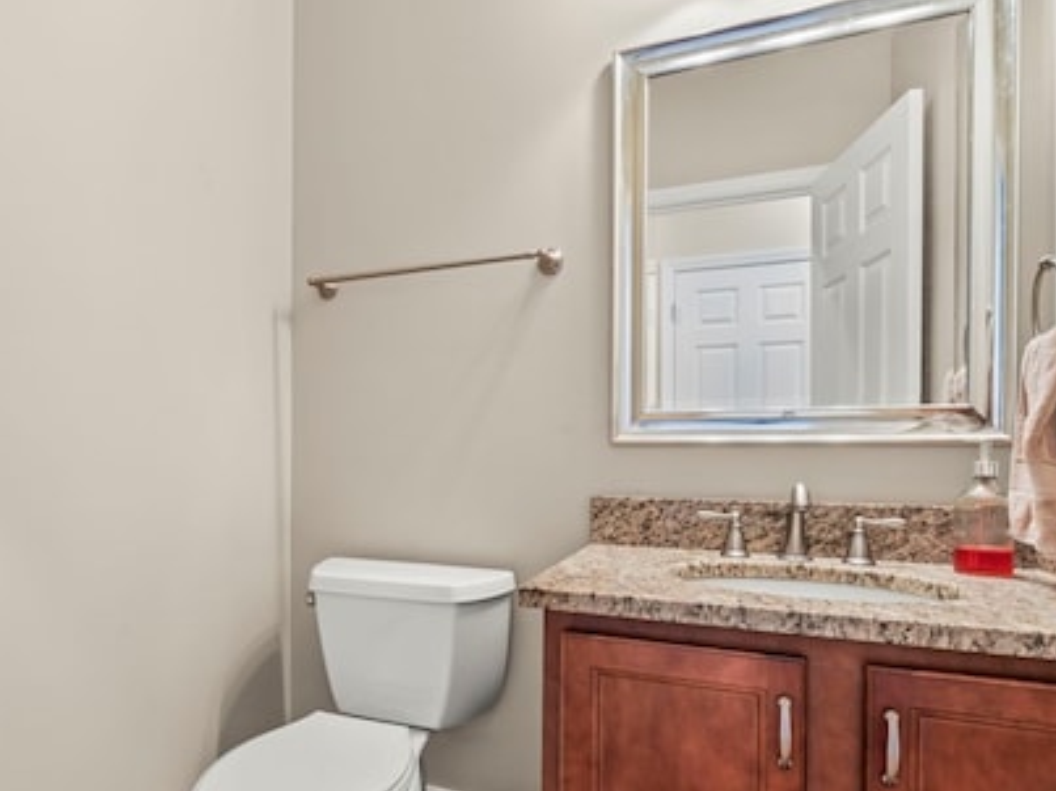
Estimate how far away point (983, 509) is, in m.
1.265
